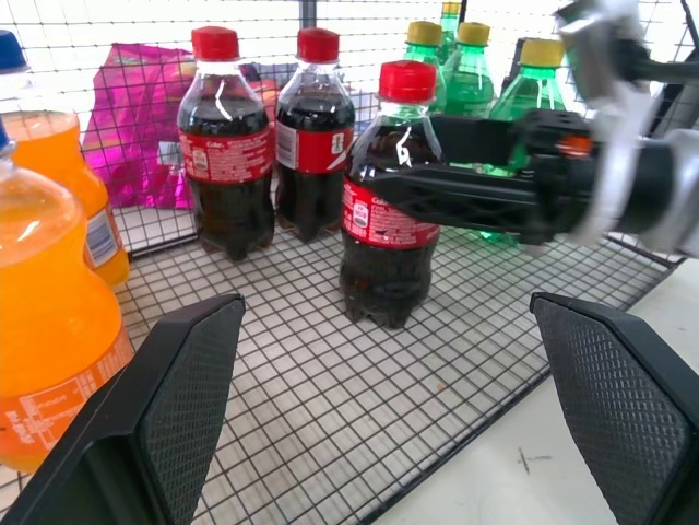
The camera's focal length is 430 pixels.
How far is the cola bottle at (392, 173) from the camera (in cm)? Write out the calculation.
True size ≈ 16.1 cm
Opposite edges: (382, 323), (401, 60)
Apparent size = √((401 − 382)² + (323 − 60)²) = 264 px
Depth = focal length × true size / apparent size = 430 × 16.1 / 264 = 26.2 cm
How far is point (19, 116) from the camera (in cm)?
22.1
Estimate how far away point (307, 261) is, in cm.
34.9
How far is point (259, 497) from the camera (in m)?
0.196
